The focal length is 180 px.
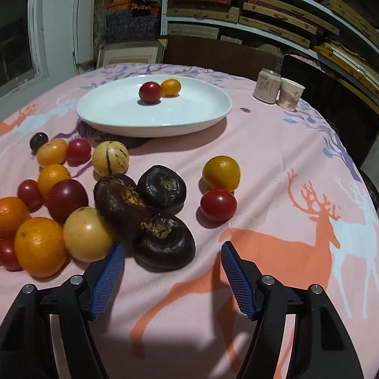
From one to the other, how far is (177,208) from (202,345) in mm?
111

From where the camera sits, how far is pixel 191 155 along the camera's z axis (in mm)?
211

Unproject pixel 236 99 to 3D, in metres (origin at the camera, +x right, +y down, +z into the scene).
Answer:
(0.115, -0.215, 0.383)

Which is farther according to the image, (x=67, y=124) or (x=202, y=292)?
(x=67, y=124)

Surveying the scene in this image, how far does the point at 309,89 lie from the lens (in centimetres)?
89.7

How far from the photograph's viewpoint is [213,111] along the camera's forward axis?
27.8cm

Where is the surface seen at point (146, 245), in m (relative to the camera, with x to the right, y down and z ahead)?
(-0.028, 0.037, 0.113)

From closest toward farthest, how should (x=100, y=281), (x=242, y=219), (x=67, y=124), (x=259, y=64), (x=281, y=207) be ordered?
(x=100, y=281), (x=242, y=219), (x=281, y=207), (x=67, y=124), (x=259, y=64)

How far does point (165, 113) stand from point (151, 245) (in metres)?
0.220

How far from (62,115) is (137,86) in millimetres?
169

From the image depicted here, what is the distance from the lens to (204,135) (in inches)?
9.60

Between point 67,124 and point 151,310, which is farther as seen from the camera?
point 67,124

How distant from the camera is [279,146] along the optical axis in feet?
0.839

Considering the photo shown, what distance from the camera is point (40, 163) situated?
0.157 meters

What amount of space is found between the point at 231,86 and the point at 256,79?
870 millimetres

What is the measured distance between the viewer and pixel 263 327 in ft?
0.152

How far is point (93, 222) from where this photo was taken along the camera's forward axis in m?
0.103
